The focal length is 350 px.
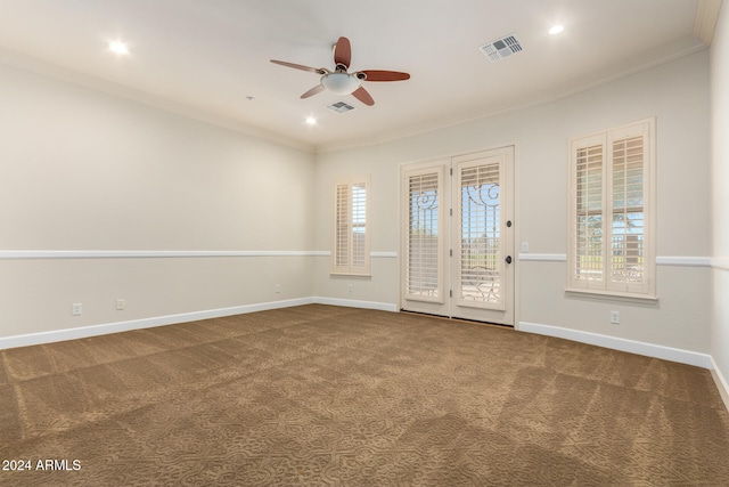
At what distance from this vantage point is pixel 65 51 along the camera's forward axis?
351cm

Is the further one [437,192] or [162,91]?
[437,192]

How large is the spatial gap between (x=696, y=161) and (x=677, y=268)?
1.00 m

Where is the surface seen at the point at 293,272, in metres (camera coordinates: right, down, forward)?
(-1.30, 0.52, 6.34)

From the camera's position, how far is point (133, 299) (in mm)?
4371

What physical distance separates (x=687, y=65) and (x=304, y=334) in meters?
4.77

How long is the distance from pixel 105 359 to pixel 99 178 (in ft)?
7.19

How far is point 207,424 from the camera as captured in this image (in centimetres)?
202

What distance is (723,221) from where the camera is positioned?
2.49 m

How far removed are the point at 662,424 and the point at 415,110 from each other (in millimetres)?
4240

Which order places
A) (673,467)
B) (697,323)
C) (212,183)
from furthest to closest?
(212,183) → (697,323) → (673,467)

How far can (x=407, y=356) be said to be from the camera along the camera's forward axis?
338 cm

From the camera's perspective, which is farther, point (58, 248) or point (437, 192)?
point (437, 192)

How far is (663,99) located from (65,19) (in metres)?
5.56

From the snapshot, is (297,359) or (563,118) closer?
(297,359)

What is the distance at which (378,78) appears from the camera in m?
3.24

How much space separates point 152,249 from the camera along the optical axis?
4551 mm

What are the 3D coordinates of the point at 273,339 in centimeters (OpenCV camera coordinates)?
(-104, 110, 397)

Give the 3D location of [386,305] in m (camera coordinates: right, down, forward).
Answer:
(0.37, 1.04, 5.84)

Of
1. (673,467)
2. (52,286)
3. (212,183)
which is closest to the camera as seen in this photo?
(673,467)

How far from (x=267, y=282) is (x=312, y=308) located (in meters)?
0.90

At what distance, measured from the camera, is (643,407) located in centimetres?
228

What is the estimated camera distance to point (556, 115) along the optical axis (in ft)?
13.8
